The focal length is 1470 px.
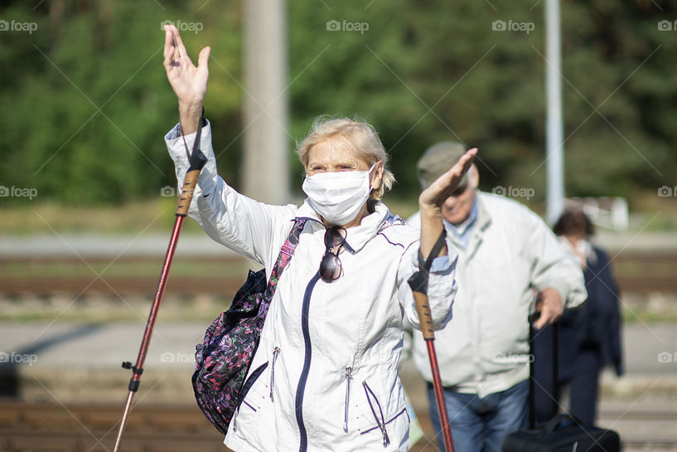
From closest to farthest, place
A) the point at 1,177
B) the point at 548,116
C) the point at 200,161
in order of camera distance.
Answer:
the point at 200,161 < the point at 548,116 < the point at 1,177

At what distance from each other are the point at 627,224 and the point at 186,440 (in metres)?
36.0

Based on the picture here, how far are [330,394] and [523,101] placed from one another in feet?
170

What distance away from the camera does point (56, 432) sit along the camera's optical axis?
37.5ft

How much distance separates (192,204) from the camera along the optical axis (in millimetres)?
4505

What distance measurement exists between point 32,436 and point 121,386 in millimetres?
3590

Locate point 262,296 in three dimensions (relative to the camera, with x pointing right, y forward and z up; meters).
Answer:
(-0.25, 4.90, -0.23)

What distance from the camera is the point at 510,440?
6.46 m

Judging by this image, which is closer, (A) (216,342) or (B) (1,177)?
(A) (216,342)

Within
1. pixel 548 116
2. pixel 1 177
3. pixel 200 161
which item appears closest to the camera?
pixel 200 161

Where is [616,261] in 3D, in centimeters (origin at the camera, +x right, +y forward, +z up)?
(555, 2936, -71)

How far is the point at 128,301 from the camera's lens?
22.4 meters

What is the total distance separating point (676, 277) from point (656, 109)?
3624 cm

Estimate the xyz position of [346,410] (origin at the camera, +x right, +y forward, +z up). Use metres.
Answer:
(0.02, 4.33, -0.54)

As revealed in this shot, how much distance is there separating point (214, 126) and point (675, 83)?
17999 mm

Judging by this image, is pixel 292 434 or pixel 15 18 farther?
pixel 15 18

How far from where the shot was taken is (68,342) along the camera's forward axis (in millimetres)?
17719

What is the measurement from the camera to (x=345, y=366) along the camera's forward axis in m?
4.34

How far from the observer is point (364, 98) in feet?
175

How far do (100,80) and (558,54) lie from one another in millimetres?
34261

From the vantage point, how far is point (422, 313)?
14.0ft

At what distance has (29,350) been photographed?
54.6 feet

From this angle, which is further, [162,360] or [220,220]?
[162,360]
